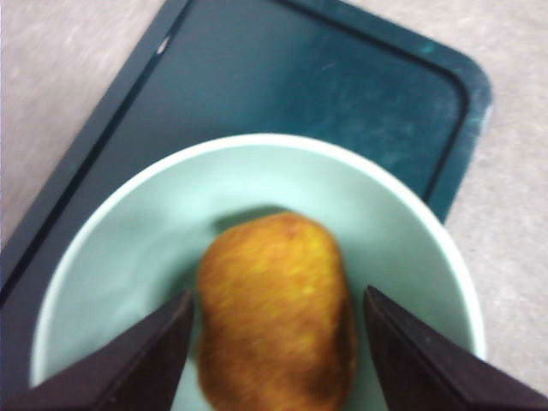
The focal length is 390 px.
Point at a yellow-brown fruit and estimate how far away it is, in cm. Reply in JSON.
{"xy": [276, 312], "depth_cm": 12.0}
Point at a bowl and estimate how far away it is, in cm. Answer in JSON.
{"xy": [138, 248], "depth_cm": 13.7}
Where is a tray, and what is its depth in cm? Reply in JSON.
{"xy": [282, 77], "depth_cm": 19.0}
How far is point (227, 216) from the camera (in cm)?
15.5
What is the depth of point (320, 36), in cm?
19.5
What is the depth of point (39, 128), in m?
0.188
